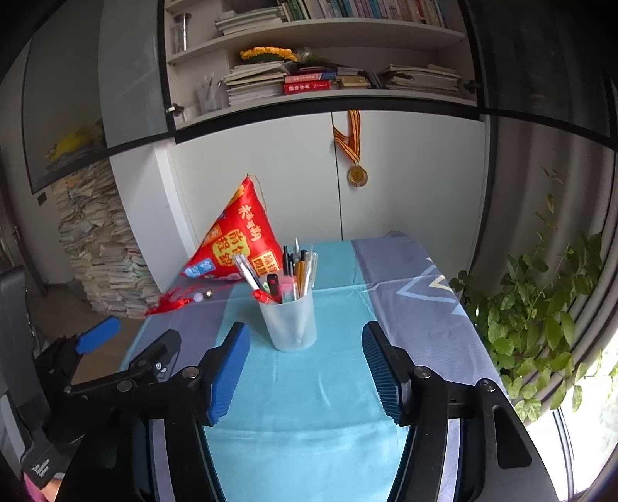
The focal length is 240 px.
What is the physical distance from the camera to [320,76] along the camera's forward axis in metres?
0.520

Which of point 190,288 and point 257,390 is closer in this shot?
point 257,390

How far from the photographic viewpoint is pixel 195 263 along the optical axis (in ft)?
1.312

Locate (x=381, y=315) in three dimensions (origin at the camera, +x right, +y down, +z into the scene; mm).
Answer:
(116, 80, 352)

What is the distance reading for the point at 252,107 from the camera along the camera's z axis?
0.579 m

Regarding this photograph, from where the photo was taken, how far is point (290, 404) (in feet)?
0.819

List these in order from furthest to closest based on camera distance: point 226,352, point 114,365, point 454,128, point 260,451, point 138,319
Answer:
1. point 138,319
2. point 114,365
3. point 454,128
4. point 260,451
5. point 226,352

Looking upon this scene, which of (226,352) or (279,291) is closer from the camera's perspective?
(226,352)

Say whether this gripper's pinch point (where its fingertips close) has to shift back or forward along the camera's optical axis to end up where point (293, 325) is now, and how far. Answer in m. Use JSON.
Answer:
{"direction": "forward", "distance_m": 0.160}

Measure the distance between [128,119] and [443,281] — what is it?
860 mm

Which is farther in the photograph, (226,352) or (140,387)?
(226,352)

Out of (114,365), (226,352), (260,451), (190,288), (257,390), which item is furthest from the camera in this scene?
(114,365)

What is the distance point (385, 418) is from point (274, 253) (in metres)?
0.327

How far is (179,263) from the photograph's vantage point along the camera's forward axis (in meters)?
0.802

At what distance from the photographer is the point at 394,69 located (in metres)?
0.552

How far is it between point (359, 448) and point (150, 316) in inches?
17.19

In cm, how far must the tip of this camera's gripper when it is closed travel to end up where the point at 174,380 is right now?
7.9

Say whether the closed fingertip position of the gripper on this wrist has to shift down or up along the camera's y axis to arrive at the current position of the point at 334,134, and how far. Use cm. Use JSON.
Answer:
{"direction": "up", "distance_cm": 40.4}

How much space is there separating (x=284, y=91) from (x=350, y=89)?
201mm

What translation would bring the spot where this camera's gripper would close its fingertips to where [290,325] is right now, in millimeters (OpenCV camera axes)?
(-21, 39, 158)

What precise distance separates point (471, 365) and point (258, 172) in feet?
2.300

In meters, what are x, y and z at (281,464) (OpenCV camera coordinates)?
(-0.026, 0.211, 0.183)

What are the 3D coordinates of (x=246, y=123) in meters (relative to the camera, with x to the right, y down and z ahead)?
(-0.179, -0.416, 0.603)

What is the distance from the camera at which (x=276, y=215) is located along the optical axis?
0.752 meters

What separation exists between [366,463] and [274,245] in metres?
0.377

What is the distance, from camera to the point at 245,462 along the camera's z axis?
0.186 meters

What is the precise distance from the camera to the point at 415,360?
274mm
